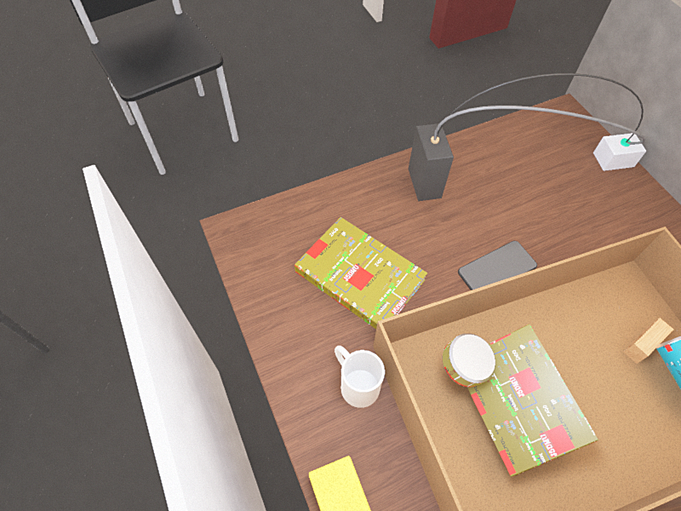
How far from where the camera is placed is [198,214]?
2.232 m

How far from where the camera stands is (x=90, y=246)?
7.016ft

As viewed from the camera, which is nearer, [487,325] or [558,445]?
[558,445]

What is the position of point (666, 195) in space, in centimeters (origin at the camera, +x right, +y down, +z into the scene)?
(75.5, -13.9, 117.2)

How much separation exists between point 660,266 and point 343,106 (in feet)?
6.145

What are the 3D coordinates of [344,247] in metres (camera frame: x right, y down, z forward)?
(0.008, -0.017, 1.053)

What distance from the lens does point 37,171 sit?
2.347 metres

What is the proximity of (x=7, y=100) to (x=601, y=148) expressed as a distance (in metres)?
2.761

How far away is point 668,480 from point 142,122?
2055 millimetres

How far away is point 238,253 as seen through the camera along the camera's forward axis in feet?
3.531

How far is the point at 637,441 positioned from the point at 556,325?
237 millimetres

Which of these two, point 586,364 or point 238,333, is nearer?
point 586,364

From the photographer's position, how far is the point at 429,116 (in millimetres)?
2566

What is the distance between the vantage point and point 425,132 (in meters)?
1.072

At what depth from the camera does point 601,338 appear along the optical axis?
0.982m

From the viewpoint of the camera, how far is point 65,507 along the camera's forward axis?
5.336 feet

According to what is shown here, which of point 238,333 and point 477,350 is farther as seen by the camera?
point 238,333

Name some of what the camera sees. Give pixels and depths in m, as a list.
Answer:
- book (360, 272): 1.022 m
- box (529, 405): 0.826 m
